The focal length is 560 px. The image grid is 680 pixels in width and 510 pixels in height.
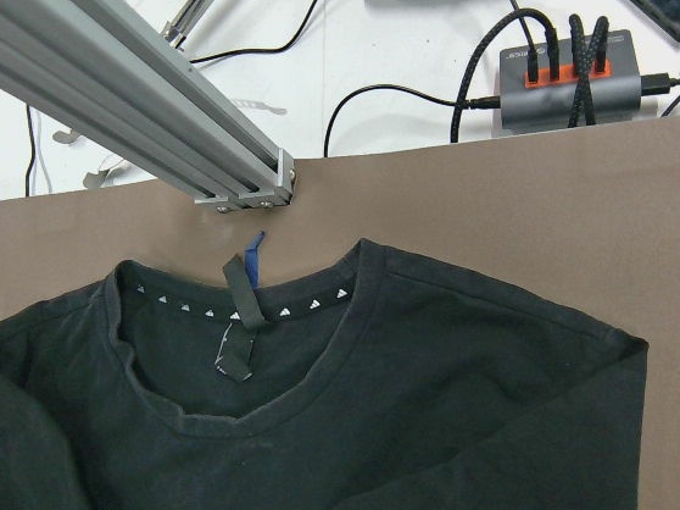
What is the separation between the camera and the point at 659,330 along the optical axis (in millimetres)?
299

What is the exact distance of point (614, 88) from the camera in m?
0.403

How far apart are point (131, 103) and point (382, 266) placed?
0.546 ft

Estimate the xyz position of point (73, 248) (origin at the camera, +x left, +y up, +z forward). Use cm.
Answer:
(20.8, 0.5, 43.4)

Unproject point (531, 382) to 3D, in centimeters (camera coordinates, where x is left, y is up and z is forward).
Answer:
(-10.4, -6.9, 30.9)

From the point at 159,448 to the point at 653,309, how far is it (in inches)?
12.20

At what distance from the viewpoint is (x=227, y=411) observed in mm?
360

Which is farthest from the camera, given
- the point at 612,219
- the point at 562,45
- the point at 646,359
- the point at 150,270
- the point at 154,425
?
the point at 562,45

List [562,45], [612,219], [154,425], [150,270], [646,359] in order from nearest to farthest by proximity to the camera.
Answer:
[646,359]
[612,219]
[154,425]
[150,270]
[562,45]

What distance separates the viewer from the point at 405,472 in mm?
320

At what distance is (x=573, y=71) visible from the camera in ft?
1.363

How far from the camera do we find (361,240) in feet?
1.133

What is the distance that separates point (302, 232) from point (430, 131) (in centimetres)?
16.6

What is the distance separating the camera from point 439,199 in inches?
13.79

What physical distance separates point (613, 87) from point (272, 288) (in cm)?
27.7

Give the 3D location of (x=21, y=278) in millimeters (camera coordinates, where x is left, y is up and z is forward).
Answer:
(255, -19, 444)

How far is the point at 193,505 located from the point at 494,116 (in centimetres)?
36.0

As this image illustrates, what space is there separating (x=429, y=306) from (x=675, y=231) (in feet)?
0.447

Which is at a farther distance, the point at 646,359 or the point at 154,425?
the point at 154,425

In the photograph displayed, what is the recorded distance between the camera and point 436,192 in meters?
0.351

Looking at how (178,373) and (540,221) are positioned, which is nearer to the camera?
(540,221)

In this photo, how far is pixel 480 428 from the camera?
1.026 feet

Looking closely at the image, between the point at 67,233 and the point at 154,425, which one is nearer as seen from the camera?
the point at 154,425
